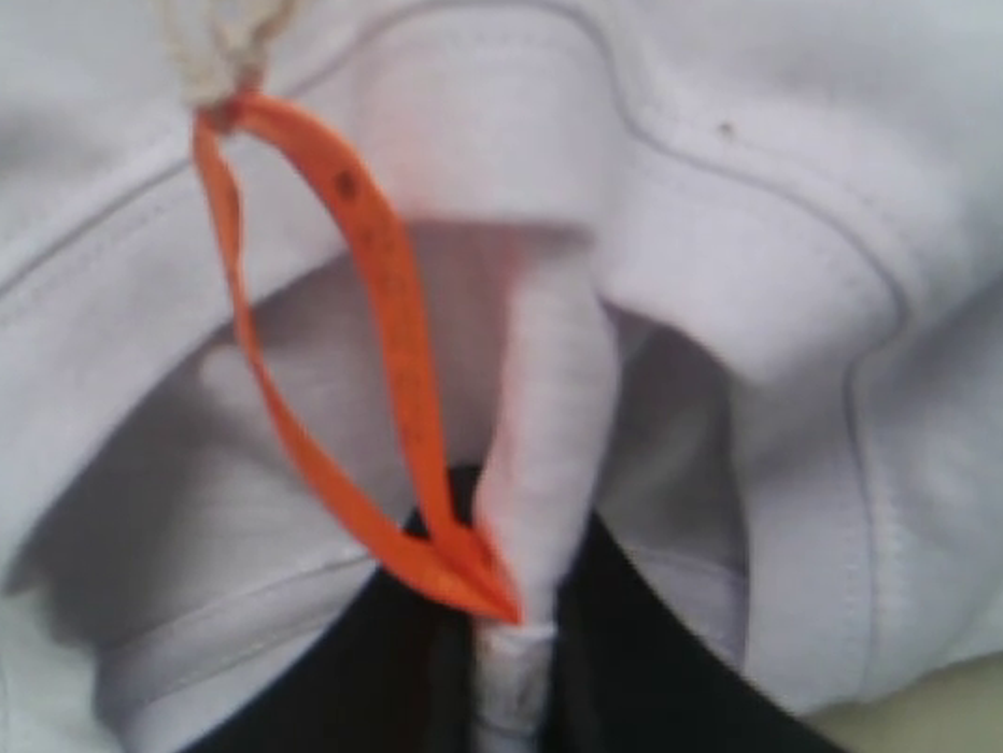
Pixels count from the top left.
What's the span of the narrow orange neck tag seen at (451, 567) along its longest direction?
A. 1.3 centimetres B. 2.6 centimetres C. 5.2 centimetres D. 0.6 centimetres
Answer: C. 5.2 centimetres
